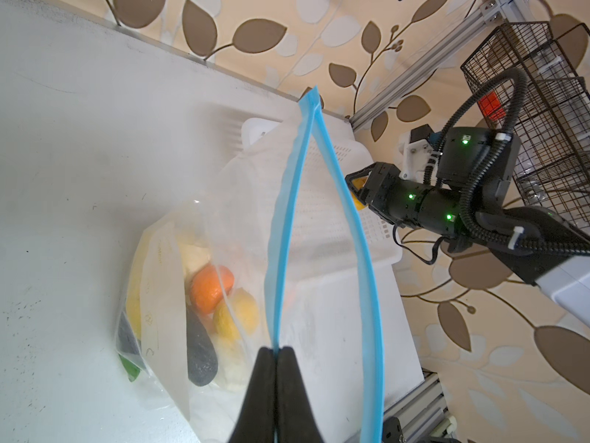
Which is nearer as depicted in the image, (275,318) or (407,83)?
(275,318)

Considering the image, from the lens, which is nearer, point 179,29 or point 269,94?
point 179,29

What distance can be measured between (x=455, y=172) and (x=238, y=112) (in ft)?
1.375

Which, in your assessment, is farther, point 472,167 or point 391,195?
point 391,195

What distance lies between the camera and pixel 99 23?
407 mm

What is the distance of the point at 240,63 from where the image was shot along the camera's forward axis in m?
0.567

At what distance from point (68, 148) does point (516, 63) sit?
2.504 ft

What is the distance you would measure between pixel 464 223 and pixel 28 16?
646mm

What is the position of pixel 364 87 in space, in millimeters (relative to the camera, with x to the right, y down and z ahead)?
(202, -368, 742)

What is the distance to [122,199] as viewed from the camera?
13.11 inches

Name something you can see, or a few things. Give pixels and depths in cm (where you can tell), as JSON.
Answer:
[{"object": "lemon", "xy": [237, 315]}, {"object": "zipper", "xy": [283, 246], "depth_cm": 12.0}]

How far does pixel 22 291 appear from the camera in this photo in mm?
245

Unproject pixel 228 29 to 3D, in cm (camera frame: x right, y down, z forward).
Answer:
(-13.8, -36.5, 49.2)

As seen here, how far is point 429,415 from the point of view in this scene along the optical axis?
596 millimetres

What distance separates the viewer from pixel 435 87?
2.278 ft

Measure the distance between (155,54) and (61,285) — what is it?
1.326 ft

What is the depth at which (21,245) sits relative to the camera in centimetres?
25.5

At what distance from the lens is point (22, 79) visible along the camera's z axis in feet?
0.991
